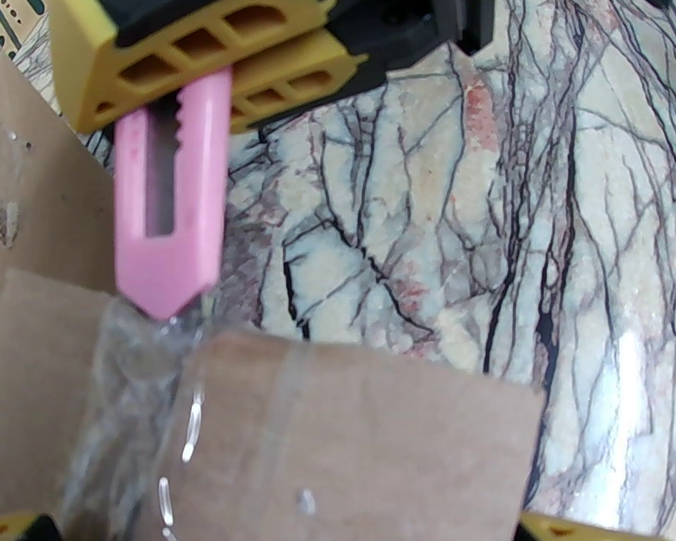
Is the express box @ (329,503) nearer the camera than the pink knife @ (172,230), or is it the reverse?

The express box.

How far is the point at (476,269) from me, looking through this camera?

About 27.3 cm.

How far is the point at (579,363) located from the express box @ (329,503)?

About 21.2 cm.

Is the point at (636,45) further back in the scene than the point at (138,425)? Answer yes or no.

Yes.

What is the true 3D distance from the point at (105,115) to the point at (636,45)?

About 42.8 cm.

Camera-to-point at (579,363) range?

About 24.3 cm.

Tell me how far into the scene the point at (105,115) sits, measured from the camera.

About 9.4 cm.

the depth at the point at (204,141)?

About 9.5 cm.

